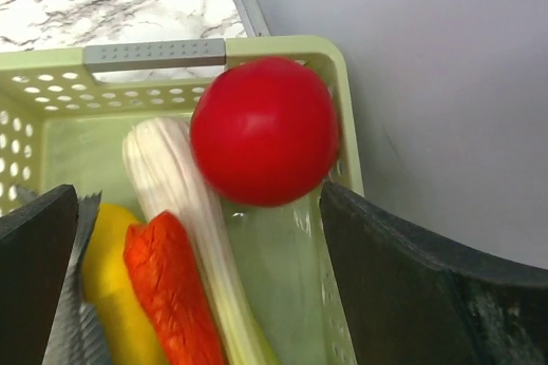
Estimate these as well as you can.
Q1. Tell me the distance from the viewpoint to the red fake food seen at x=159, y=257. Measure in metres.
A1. 0.199 m

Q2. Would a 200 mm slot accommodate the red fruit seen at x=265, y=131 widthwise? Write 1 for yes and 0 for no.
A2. 1

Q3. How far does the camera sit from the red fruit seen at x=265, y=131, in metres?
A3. 0.193 m

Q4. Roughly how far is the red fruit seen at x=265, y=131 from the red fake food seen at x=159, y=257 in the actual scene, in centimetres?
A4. 7.9 cm

